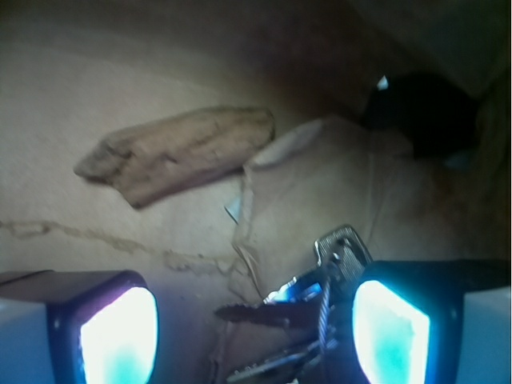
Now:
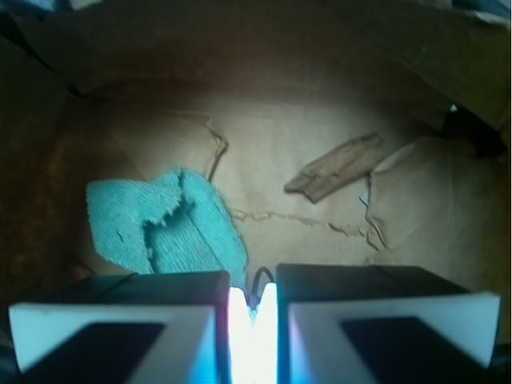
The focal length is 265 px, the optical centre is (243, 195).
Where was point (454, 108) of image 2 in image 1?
[383, 83]
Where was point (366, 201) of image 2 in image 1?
[235, 215]
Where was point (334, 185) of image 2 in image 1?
[172, 178]
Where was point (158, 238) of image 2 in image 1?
out of view
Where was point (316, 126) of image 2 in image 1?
[165, 80]
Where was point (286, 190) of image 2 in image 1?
[89, 184]
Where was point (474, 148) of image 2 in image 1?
[410, 143]
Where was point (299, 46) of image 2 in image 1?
out of view
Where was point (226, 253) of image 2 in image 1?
out of view
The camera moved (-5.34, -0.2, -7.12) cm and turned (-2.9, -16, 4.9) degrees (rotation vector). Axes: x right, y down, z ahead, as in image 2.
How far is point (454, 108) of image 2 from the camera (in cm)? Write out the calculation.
Same point in image 1: (383, 83)
Lens distortion: too large to triangulate
Depth ≈ 15.3 cm
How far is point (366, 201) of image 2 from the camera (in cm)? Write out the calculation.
Same point in image 1: (235, 215)
Lens distortion: small
With the camera's turn undone = (235, 215) rotated by (2.9, 16, -4.9) degrees = (311, 199)
Disparity in x = 311 − 366 = -55 px
Pixels from centre = 311 − 243 = 68 px
Depth = (focal length × move right − pixels from centre × move ahead) / disparity = (265 × (-5.34) − 68 × (-7.12)) / (-55) = (-1415.1 − (-484.16)) / (-55) = -930.94 / (-55) = 16.9 cm
